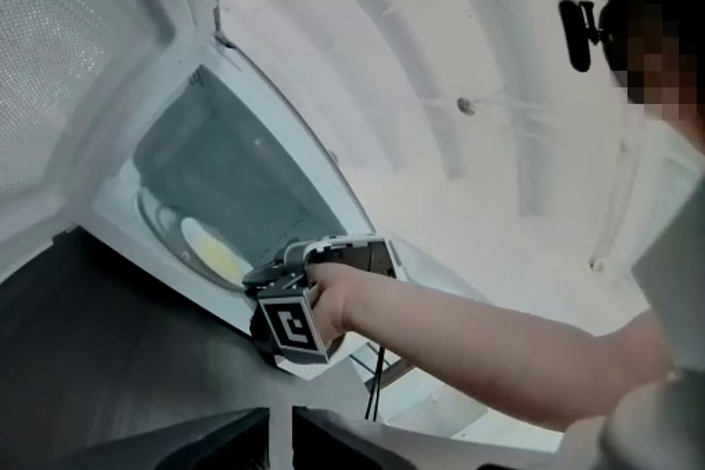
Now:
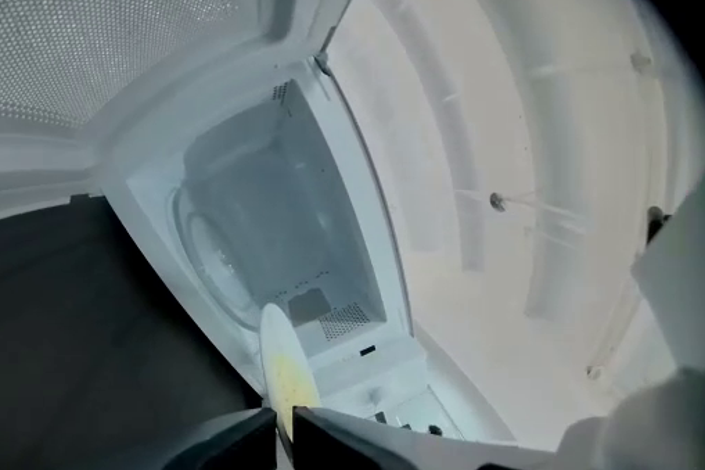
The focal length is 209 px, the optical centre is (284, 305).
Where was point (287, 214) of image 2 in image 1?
[247, 177]
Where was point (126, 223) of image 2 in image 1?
[106, 240]
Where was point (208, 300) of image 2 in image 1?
[196, 279]
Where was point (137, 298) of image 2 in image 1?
[138, 298]
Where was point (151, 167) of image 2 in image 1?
[108, 184]
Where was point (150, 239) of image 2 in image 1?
[130, 245]
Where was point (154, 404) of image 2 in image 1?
[179, 375]
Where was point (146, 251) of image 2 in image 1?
[131, 257]
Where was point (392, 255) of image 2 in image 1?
[345, 194]
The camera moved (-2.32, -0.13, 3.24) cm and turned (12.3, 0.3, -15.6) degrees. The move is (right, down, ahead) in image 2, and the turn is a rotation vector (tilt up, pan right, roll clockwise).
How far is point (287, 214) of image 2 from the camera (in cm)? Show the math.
Match in image 1: (247, 177)
Lens distortion: too large to triangulate
Depth by eye ≈ 42.2 cm
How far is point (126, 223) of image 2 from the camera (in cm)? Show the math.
Match in image 1: (106, 240)
Lens distortion: too large to triangulate
Depth by eye ≈ 17.7 cm
